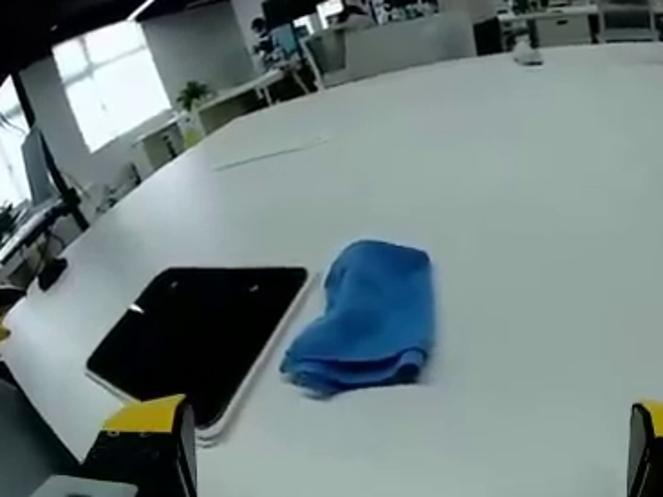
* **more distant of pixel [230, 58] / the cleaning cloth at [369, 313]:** pixel [230, 58]
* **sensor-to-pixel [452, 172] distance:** 372 mm
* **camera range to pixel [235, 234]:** 445 mm
